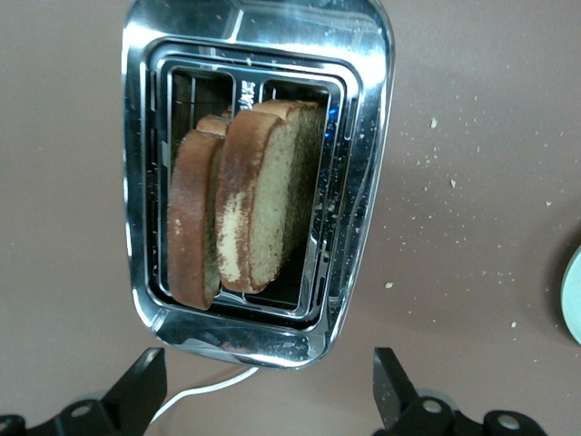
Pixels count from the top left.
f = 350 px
Which side of the image, left or right, is farther from the toaster?

Right

Does a leftward nudge carry the toaster toward the centre or away from the centre of the image?

Away from the centre

